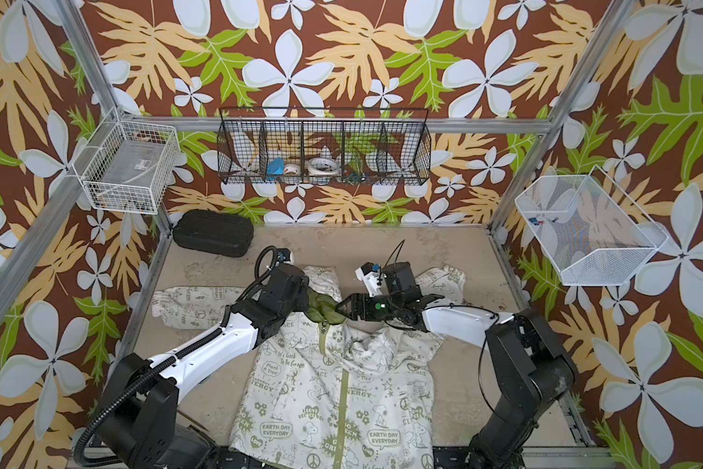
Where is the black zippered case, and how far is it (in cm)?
(201, 230), 114.4 cm
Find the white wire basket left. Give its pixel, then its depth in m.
(129, 166), 0.879 m
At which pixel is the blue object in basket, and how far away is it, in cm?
(275, 167), 94.7 cm
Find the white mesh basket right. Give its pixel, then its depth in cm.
(591, 231), 82.9 cm
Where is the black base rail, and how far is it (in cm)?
(459, 467), 74.2 cm
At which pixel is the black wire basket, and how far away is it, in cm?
(287, 146), 99.7 cm
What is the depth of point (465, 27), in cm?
78.3
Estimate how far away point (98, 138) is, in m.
0.86
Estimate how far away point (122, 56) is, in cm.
83.3
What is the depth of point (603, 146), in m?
0.80
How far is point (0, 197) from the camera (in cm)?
59.3
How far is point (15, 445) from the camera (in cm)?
62.6
